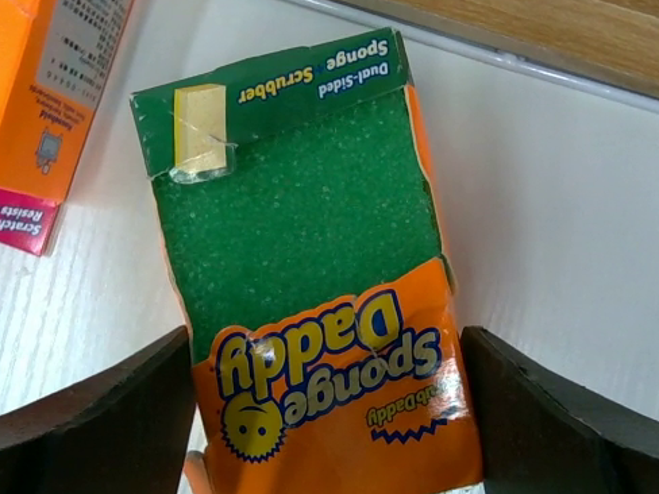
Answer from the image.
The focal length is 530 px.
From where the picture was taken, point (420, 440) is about 12 cm away.
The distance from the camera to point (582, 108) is 17 cm.
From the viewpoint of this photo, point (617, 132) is 17 cm away.
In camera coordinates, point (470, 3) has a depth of 17 cm.
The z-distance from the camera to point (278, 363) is 13 cm.
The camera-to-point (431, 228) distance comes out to 13 cm.
